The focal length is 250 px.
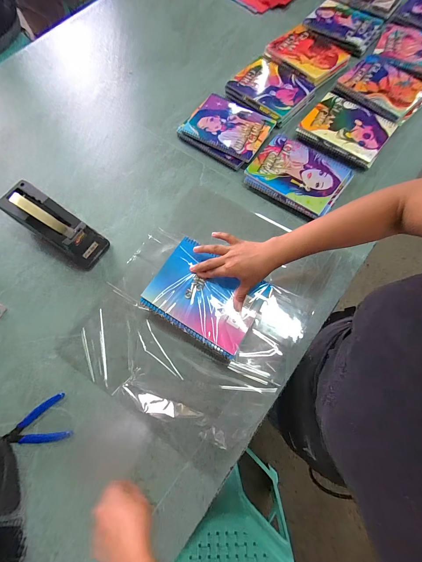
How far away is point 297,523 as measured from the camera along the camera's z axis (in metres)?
1.107

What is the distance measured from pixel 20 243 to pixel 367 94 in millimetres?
978

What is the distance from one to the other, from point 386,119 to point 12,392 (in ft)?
3.493

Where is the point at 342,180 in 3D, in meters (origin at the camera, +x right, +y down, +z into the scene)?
(0.310, -0.236, 0.583)

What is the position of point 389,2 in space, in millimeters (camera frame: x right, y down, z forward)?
(635, -991, 883)

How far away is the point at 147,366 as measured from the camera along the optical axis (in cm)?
47.1

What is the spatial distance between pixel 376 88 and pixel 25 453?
1.177 m

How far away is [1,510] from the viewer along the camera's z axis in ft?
1.292

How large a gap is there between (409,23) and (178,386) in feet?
4.317

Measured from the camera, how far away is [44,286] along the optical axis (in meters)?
0.535

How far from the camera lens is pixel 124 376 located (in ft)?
1.544

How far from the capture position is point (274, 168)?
0.591m

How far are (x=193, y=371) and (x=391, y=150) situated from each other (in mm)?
732

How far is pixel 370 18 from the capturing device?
0.840 meters

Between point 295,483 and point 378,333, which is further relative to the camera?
point 295,483

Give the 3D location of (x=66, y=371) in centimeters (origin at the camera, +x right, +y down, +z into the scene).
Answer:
(-27.5, 17.2, 47.2)

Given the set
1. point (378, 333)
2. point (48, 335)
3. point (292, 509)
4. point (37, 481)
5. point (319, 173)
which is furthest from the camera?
point (292, 509)

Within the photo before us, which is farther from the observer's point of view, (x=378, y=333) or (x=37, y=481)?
(x=37, y=481)

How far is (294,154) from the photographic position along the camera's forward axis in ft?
1.992

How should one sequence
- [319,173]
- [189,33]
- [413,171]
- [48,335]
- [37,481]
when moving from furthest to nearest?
[189,33]
[413,171]
[319,173]
[48,335]
[37,481]

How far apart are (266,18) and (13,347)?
4.121 feet

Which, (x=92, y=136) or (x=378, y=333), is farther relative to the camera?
(x=92, y=136)

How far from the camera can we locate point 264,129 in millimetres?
633
